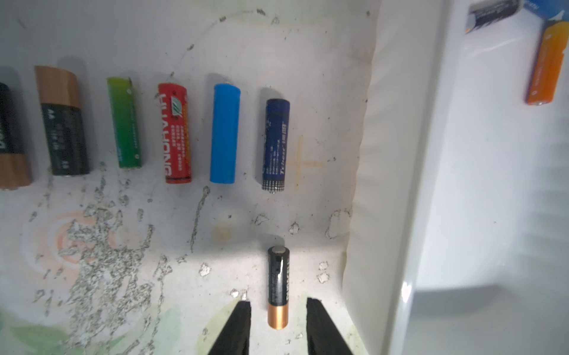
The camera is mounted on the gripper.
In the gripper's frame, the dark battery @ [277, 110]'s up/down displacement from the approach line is 75mm up.
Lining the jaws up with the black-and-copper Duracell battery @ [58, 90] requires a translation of 105mm to the left and 84mm up.
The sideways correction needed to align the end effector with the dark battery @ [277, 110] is 1mm to the left.
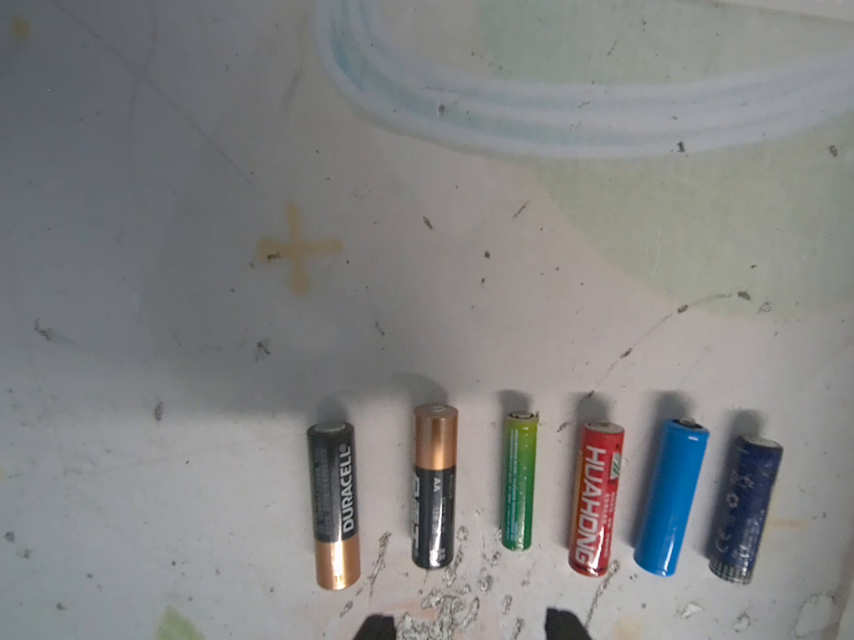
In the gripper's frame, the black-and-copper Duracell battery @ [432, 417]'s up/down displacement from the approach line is 16mm up.
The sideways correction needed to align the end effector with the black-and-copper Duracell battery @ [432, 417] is 11mm to the left.
